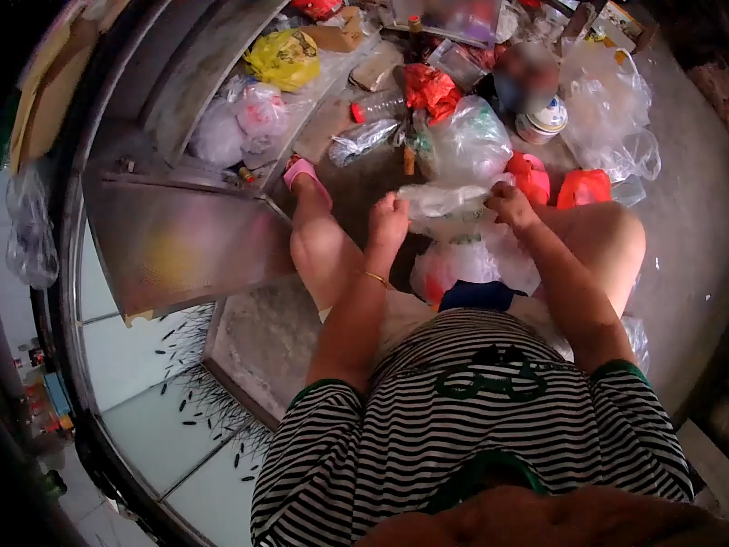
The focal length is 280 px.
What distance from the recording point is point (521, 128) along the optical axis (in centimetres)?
65.6

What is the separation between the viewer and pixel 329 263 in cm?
47.7

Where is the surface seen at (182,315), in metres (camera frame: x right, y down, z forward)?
(-0.603, 0.134, 0.776)

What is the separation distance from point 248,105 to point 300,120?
0.585 ft

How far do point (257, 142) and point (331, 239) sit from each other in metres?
0.550

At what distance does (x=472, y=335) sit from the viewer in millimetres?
350

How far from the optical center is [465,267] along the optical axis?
27.29 inches

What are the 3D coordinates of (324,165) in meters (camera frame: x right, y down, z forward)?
(-0.140, -0.357, 0.879)

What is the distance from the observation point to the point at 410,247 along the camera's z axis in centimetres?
76.3

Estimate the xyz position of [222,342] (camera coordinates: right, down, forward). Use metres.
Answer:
(-0.631, 0.300, 1.099)

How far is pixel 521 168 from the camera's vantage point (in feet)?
2.116

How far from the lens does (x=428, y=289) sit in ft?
2.375

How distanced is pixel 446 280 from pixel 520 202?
1.128 ft

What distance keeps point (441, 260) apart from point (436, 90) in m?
0.489

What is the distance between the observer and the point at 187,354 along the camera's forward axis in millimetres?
904

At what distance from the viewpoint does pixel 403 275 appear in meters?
0.799
